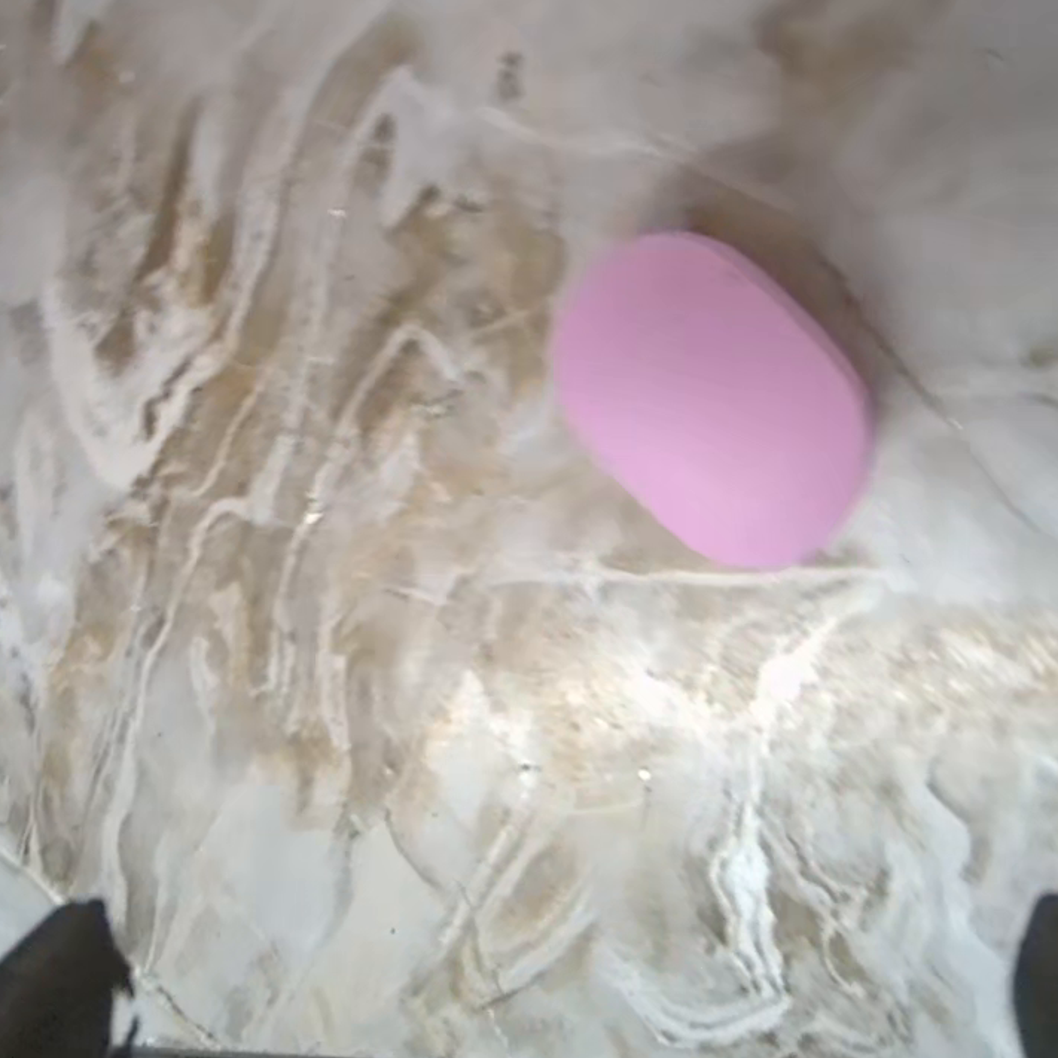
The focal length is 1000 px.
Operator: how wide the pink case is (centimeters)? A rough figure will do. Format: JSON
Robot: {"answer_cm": 6}
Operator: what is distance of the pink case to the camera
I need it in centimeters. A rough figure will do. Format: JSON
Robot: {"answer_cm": 17}
